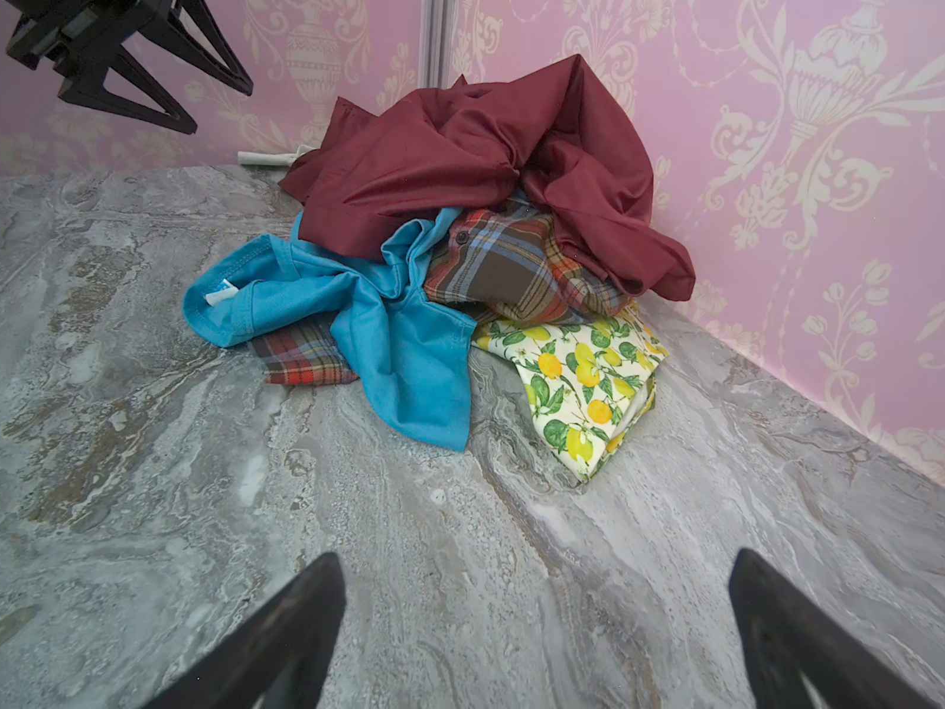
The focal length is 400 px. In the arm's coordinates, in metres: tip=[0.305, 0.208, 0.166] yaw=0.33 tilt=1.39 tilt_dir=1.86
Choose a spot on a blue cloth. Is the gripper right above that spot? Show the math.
Blue cloth: pixel (402, 338)
Where the gripper would land: below the image
Gap right in the image ≈ -0.080 m
Gap up in the image ≈ 0.232 m
Image right, in the arm's axes = (cos(yaw), sin(yaw)) = (cos(0.33), sin(0.33)) = (0.946, 0.324)
Image up, in the arm's axes = (-sin(yaw), cos(yaw)) = (-0.324, 0.946)
Move = gap right · image right + gap up · image up = -0.080 · (0.946, 0.324) + 0.232 · (-0.324, 0.946) = (-0.151, 0.194) m
Target = tip + move = (0.305, 0.208) + (-0.151, 0.194) = (0.154, 0.402) m
Length of the move = √((-0.151)² + 0.194²) = 0.246 m
Lined up (within 0.02 m)? 0.246 ≥ 0.02, so no
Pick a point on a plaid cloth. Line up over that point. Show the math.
Plaid cloth: pixel (300, 355)
Where the gripper would land: below the image
Gap right in the image ≈ -0.150 m
Gap up in the image ≈ 0.200 m
Image right, in the arm's axes = (cos(yaw), sin(yaw)) = (cos(0.33), sin(0.33)) = (0.946, 0.324)
Image up, in the arm's axes = (-sin(yaw), cos(yaw)) = (-0.324, 0.946)
Move = gap right · image right + gap up · image up = -0.150 · (0.946, 0.324) + 0.200 · (-0.324, 0.946) = (-0.207, 0.141) m
Target = tip + move = (0.305, 0.208) + (-0.207, 0.141) = (0.098, 0.349) m
Length of the move = √((-0.207)² + 0.141²) = 0.250 m
Lined up already (within 0.02 m)? 0.250 ≥ 0.02, so no
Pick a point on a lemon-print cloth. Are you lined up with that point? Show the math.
Lemon-print cloth: pixel (587, 367)
Where the gripper would land: below the image
Gap right in the image ≈ 0.081 m
Gap up in the image ≈ 0.223 m
Image right, in the arm's axes = (cos(yaw), sin(yaw)) = (cos(0.33), sin(0.33)) = (0.946, 0.324)
Image up, in the arm's axes = (-sin(yaw), cos(yaw)) = (-0.324, 0.946)
Move = gap right · image right + gap up · image up = 0.081 · (0.946, 0.324) + 0.223 · (-0.324, 0.946) = (0.004, 0.237) m
Target = tip + move = (0.305, 0.208) + (0.004, 0.237) = (0.309, 0.445) m
Length of the move = √(0.004² + 0.237²) = 0.237 m
Lined up (within 0.02 m)? 0.237 ≥ 0.02, so no
